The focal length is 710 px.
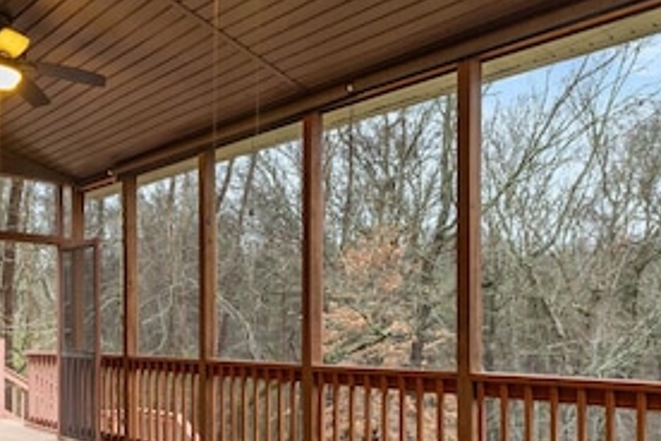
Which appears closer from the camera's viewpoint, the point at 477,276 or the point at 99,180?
the point at 477,276

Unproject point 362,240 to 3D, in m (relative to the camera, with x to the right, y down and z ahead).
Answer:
(0.35, 0.26, 8.12)

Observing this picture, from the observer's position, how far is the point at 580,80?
7.49 meters

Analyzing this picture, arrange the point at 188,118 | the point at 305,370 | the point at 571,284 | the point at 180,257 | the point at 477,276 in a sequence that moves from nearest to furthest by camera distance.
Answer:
the point at 477,276
the point at 305,370
the point at 188,118
the point at 571,284
the point at 180,257

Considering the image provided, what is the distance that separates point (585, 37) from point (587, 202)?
10.9 feet

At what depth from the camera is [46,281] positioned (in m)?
11.5

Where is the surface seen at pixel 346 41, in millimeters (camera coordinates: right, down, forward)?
(78, -1037, 4527)

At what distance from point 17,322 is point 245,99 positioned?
25.5ft

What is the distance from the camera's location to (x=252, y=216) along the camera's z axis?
9.44 meters

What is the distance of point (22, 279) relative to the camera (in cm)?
1142

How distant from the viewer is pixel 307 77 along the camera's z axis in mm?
5009

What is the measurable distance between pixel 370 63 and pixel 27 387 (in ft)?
21.3

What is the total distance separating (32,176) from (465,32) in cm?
485

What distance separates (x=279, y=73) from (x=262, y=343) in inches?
188

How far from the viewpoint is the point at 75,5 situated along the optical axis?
4617 millimetres

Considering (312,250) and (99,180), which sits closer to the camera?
(312,250)

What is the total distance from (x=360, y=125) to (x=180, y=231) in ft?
10.4

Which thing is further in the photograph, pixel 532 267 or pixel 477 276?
pixel 532 267

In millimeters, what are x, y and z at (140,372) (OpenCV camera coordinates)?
(-1807, 1440, 6507)

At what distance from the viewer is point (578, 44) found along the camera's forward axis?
13.6ft

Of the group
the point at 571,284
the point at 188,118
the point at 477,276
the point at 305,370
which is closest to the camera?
the point at 477,276

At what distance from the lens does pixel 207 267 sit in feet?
19.2

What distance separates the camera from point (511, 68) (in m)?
4.51
